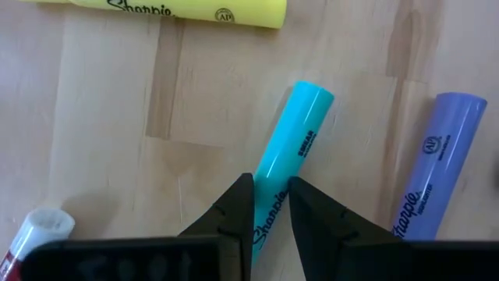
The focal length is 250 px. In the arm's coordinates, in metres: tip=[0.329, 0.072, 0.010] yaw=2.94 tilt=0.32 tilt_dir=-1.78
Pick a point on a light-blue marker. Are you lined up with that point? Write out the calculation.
Light-blue marker: at (302, 124)
Spot straight below the gripper: (275, 186)
Gap right in the picture ≈ 0.009 m
Gap up in the picture ≈ 0.026 m
Picture right, in the arm's axes = (cos(yaw), sin(yaw)) = (cos(2.94), sin(2.94)) = (-0.980, 0.200)
Picture up, in the arm's axes = (-sin(yaw), cos(yaw)) = (-0.200, -0.980)
Move = gap right × picture right + gap up × picture up = 0.009 × (-0.980, 0.200) + 0.026 × (-0.200, -0.980) = (-0.014, -0.024) m
New position = tip + move = (0.329, 0.072) + (-0.014, -0.024) = (0.315, 0.048) m
Length of the move = √((-0.014)² + (-0.024)²) = 0.028 m
Lined up (within 0.02 m)? 0.028 ≥ 0.02, so no
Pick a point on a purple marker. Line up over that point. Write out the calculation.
Purple marker: at (433, 172)
Spot straight below the gripper: (275, 186)
Gap right in the picture ≈ 0.063 m
Gap up in the picture ≈ 0.008 m
Picture right, in the arm's axes = (cos(yaw), sin(yaw)) = (cos(2.94), sin(2.94)) = (-0.980, 0.200)
Picture up, in the arm's axes = (-sin(yaw), cos(yaw)) = (-0.200, -0.980)
Move = gap right × picture right + gap up × picture up = 0.063 × (-0.980, 0.200) + 0.008 × (-0.200, -0.980) = (-0.063, 0.005) m
New position = tip + move = (0.329, 0.072) + (-0.063, 0.005) = (0.266, 0.077) m
Length of the move = √((-0.063)² + 0.005²) = 0.063 m
Lined up before the move (within 0.02 m)? 0.063 ≥ 0.02, so no
